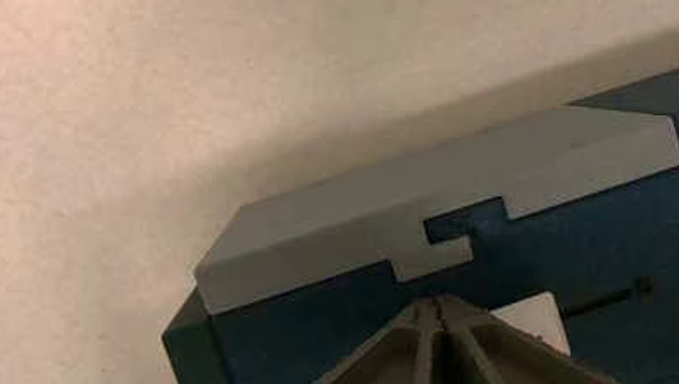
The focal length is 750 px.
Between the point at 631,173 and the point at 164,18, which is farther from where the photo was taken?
the point at 164,18

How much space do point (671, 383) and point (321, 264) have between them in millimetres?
77

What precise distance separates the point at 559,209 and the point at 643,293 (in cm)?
2.5

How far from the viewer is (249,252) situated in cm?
14.6

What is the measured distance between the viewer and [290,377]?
14.8cm

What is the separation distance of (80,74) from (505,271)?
0.145 metres

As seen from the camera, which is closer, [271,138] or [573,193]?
[573,193]

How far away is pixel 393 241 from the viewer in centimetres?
14.5

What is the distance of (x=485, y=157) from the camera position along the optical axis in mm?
165

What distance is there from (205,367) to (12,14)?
0.439ft

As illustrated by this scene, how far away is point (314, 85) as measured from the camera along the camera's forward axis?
0.227 m

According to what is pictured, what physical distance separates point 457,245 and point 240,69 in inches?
4.23

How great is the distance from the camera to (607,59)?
0.739 feet

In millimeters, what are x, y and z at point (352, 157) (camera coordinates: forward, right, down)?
(230, 4, -11)

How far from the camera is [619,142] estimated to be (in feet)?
0.469

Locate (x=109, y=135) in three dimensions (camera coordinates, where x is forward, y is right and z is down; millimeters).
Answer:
(229, -68, -17)

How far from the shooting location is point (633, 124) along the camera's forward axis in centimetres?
14.9

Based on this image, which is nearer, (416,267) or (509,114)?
(416,267)

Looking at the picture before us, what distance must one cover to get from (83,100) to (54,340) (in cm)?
7.5

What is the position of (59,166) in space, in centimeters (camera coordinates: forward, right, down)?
(23.0, -8.4, -0.8)

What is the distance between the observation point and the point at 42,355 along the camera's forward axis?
238mm
